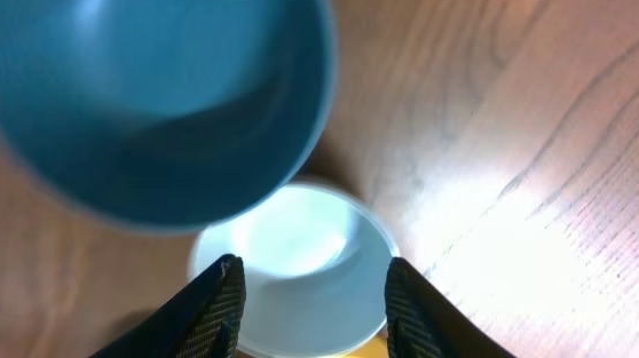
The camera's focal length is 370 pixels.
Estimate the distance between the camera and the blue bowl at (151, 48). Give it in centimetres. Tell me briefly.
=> 22.0 cm or so.
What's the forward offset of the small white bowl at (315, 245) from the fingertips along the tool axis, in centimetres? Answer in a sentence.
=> I'd say 13.4 cm.
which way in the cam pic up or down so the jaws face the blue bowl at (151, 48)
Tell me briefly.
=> Up from the camera's view.
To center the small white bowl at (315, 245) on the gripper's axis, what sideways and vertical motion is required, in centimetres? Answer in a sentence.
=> Move the gripper 0.3 cm right and 9.4 cm down.
